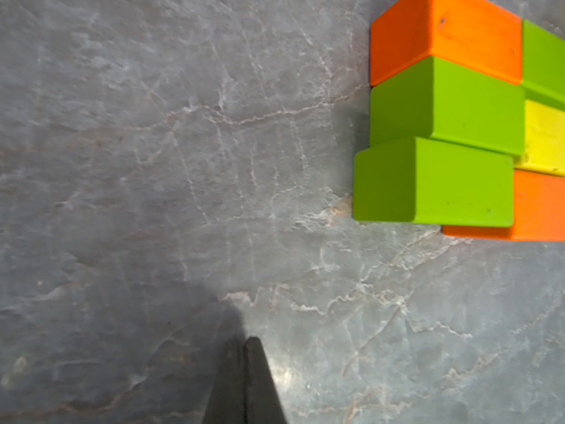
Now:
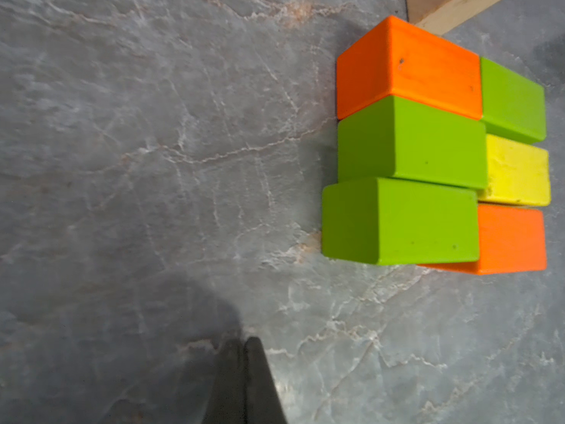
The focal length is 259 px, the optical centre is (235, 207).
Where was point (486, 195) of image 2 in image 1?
[523, 162]
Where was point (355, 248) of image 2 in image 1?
[390, 208]
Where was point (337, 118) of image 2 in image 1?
[370, 85]
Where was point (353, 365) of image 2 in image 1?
[381, 327]
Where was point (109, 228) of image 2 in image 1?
[156, 182]
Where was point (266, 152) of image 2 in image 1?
[301, 116]
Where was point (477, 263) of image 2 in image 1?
[511, 229]
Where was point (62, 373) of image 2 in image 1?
[116, 312]
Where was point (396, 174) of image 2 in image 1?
[433, 134]
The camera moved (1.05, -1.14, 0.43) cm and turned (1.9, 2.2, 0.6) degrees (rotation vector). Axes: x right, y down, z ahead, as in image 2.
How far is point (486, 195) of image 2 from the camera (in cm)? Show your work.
In image 1: (523, 162)
Lens distortion: small
Corrected for the turn = (523, 162) rotated by (-1.9, -2.2, -0.6) degrees = (500, 170)
Shift in y = 170 − 195 = -25 px
Pixels from centre = 170 − 207 = -37 px
Depth = (focal length × move down − pixels from centre × move ahead) / shift = (259 × (-1.14) − (-37) × 0.43) / (-25) = (-295.26 − (-15.91)) / (-25) = -279.35 / (-25) = 11.2 cm
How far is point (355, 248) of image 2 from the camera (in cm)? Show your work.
In image 1: (390, 208)
Lens distortion: small
Corrected for the turn = (390, 208) rotated by (-1.9, -2.2, -0.6) degrees = (377, 215)
Shift in y = 215 − 248 = -33 px
Pixels from centre = 215 − 207 = 8 px
Depth = (focal length × move down − pixels from centre × move ahead) / shift = (259 × (-1.14) − 8 × 0.43) / (-33) = (-295.26 − 3.44) / (-33) = -298.7 / (-33) = 9.1 cm
